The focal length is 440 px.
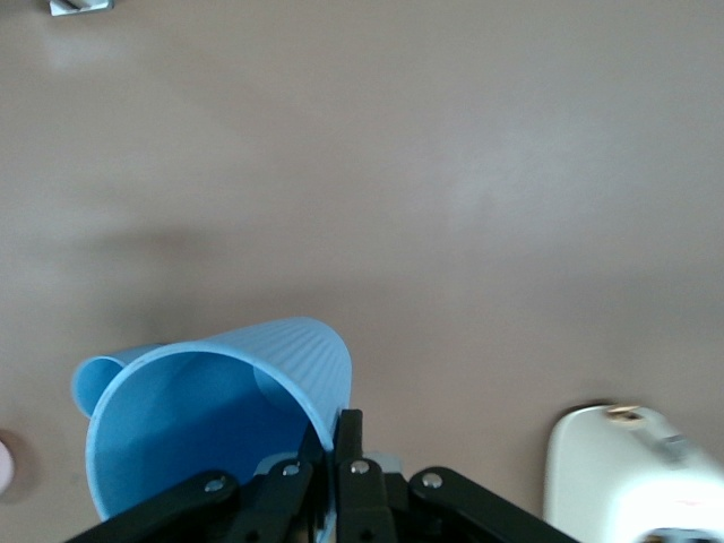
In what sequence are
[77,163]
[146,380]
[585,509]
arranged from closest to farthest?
[146,380]
[585,509]
[77,163]

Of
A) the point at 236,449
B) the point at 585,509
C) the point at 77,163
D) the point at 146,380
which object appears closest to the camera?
the point at 146,380

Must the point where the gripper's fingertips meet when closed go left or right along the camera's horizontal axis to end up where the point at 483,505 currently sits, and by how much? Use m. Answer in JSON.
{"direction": "right", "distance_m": 0.038}

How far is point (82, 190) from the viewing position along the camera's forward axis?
599 mm

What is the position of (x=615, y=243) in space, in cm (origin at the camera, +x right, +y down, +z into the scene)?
(30.5, -3.6, 52.9)

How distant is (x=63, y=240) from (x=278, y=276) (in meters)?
0.315

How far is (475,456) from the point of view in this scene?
0.581 metres

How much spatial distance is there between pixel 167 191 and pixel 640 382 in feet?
2.167

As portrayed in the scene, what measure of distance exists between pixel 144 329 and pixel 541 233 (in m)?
0.548

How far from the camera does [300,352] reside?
0.554ft

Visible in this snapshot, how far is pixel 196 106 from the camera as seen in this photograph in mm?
567

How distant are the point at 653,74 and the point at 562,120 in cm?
11.0

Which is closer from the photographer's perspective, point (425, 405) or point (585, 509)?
point (585, 509)

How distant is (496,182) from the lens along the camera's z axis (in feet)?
1.761

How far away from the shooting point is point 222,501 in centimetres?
10.5

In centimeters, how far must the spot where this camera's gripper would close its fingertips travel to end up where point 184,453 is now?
7.2

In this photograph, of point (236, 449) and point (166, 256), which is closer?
point (236, 449)

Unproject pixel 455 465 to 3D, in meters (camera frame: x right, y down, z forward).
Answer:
(0.122, 0.258, 0.586)

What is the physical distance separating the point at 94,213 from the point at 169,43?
0.249m

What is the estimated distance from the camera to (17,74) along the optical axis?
0.589 m

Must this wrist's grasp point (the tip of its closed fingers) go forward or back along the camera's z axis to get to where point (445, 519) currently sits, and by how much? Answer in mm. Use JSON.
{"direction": "back", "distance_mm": 64}

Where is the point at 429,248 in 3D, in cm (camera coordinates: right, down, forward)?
(8.1, -3.2, 55.5)

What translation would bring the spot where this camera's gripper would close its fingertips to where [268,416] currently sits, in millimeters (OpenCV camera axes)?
(-42, 20, 78)

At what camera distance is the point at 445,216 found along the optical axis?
21.59 inches

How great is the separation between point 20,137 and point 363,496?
728 mm

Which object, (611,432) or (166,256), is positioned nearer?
(611,432)

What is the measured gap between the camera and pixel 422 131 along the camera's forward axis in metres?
0.539
